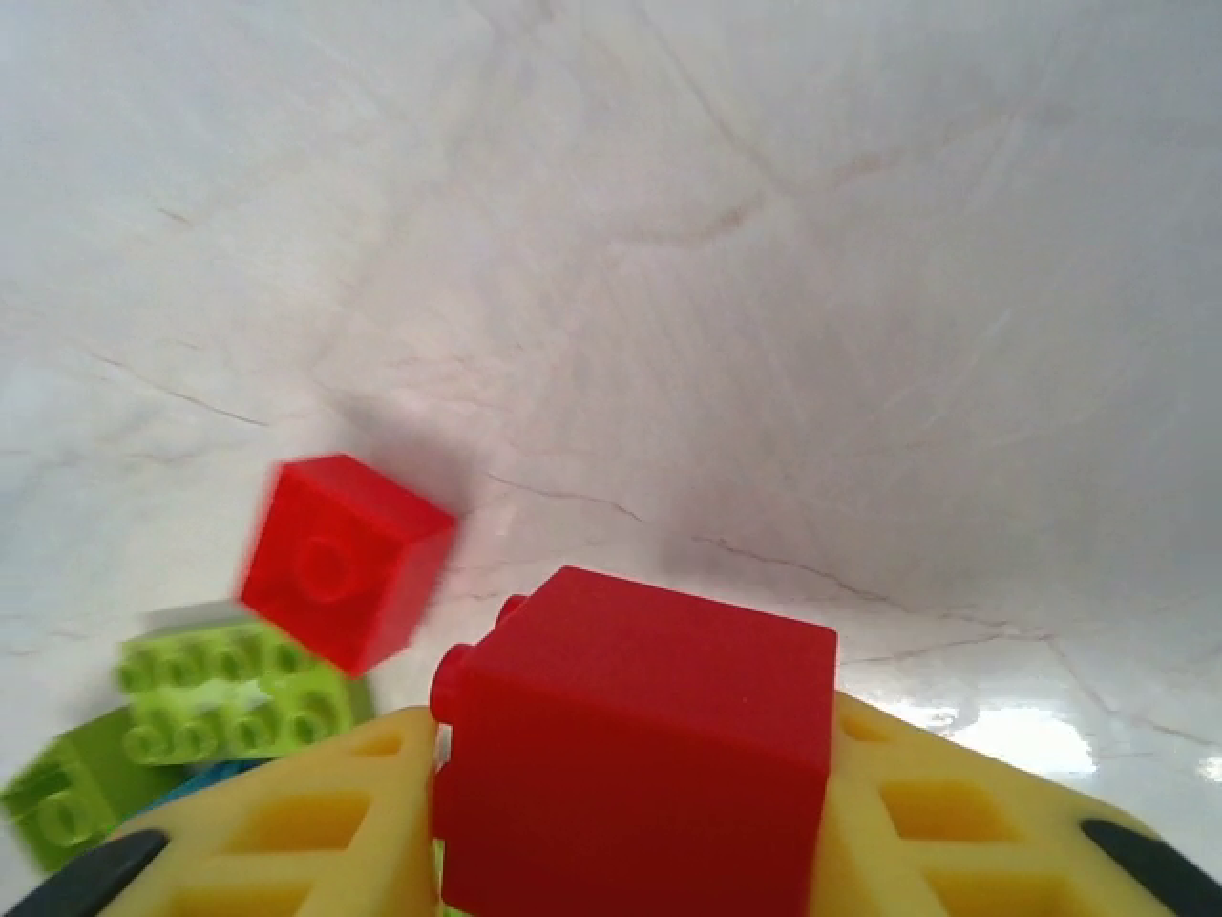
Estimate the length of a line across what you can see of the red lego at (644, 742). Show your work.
Physical span ≈ 3.5 cm
Edges: (451, 742), (829, 742)
Span in pixels = 829 - 451 = 378 px
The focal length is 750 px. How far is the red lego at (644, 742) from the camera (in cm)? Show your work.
Distance from the camera = focal length × physical span / span in pixels = 750 × 3.5 / 378 = 6.9 cm
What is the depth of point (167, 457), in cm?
18.1
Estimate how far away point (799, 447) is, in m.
0.134
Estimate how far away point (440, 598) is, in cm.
16.1
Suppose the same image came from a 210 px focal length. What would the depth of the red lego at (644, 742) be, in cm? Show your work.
Distance from the camera = focal length × physical span / span in pixels = 210 × 3.5 / 378 = 1.9 cm
